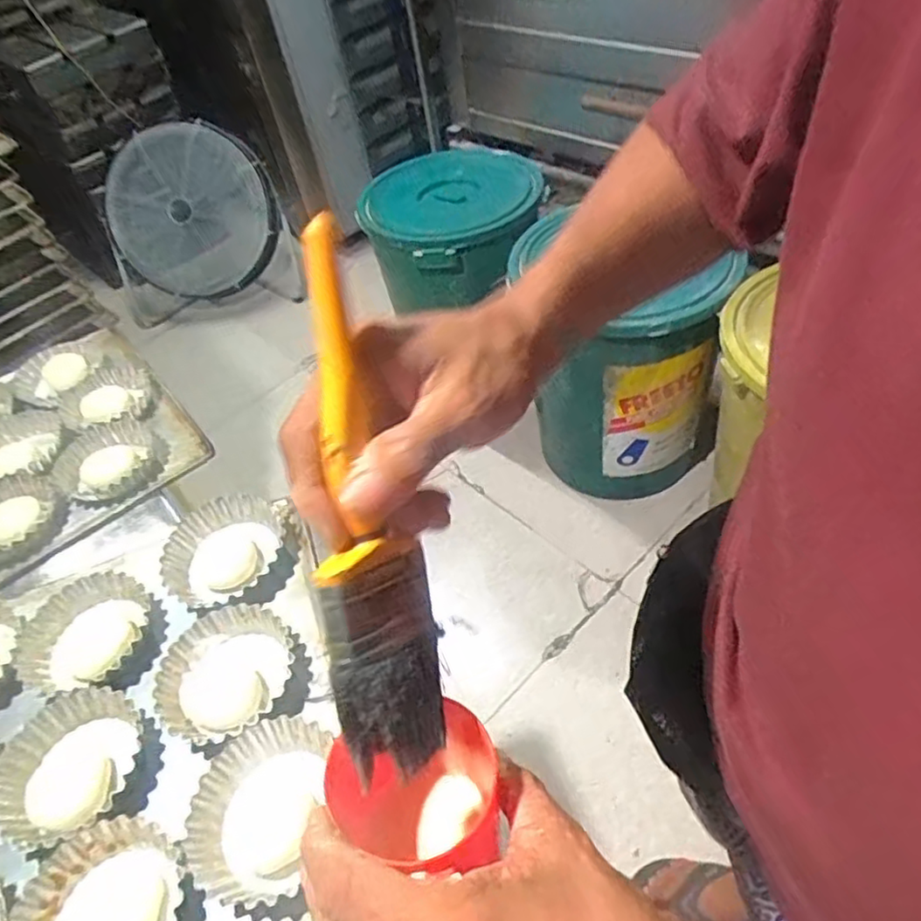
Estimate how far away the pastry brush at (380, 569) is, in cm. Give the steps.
Edges: (310, 219), (410, 777)
Physical size across the view ≈ 21.4 cm
Size in pixels = sqrt((410 - 310)^2 + (777 - 219)^2) = 567 px
Focal length ≈ 660 px
Depth = focal length * physical size / size in pixels = 660 * 21.4 / 567 = 24.9 cm
